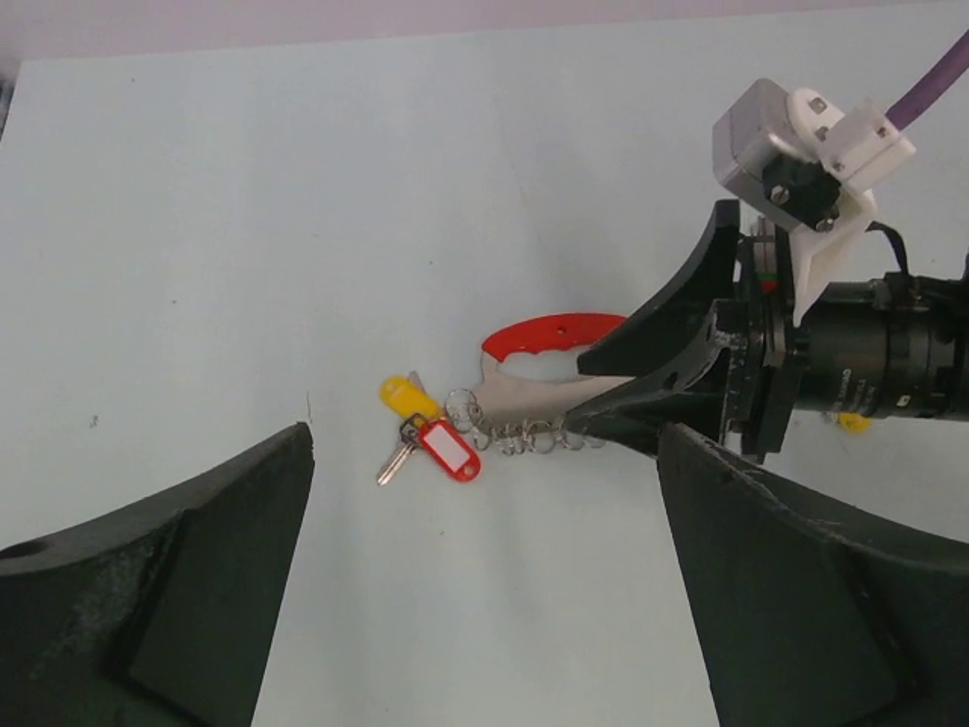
Teleop check — nudging the hand 250 millimeters forward, would it still be short of the red tag at (442, 443)? Format: JSON
Answer: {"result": false}
Compute the distance along the gripper's forward axis from the finger tips to the yellow-tagged key at (398, 393). [millimeters] Roughly is fine. Format: JSON
Answer: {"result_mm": 160}
lateral delta fingertips to the red tag at (442, 443)
[millimeters] Roughly is fine. Format: JSON Use signs: + is left.
Answer: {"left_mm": 28}
Left or right of the claw is the yellow-tagged key at (398, 393)? Format: JSON
Answer: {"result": "left"}
